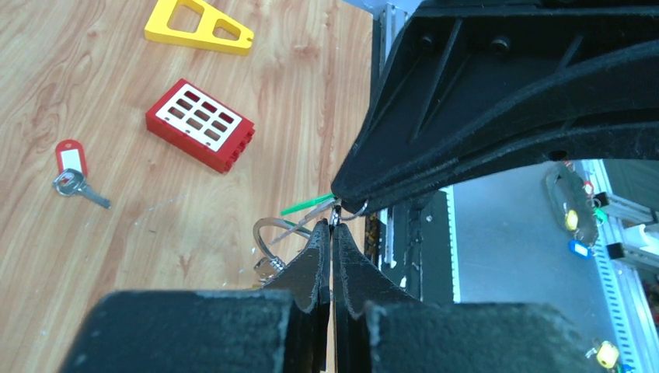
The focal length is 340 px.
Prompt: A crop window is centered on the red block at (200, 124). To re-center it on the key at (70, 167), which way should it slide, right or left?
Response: Left.

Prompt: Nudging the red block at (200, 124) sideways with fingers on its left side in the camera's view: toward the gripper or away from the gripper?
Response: Toward the gripper.

